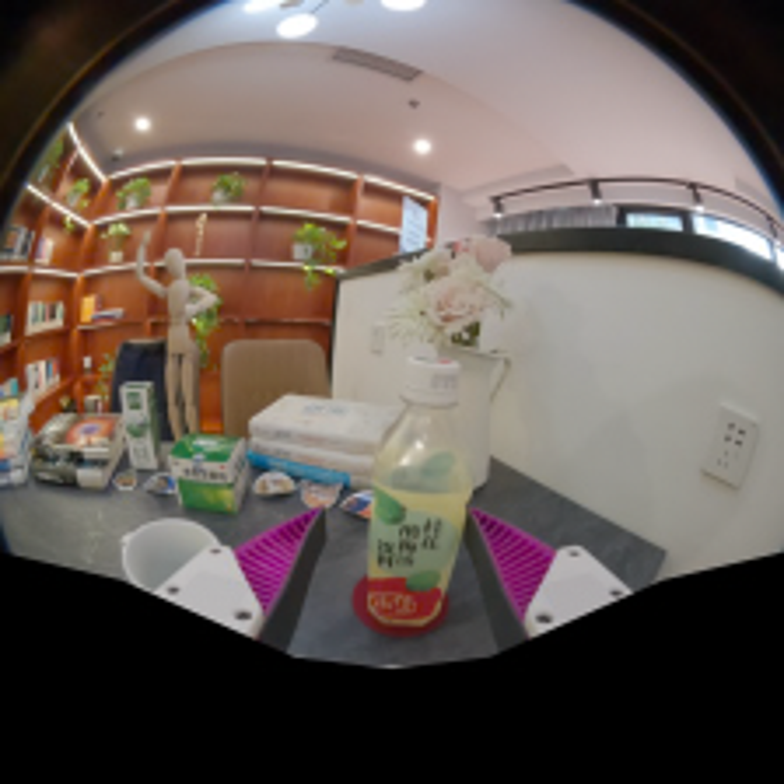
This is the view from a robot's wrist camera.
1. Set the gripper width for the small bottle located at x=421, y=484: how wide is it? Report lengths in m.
0.047 metres
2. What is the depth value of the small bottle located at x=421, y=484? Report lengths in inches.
5.7 inches
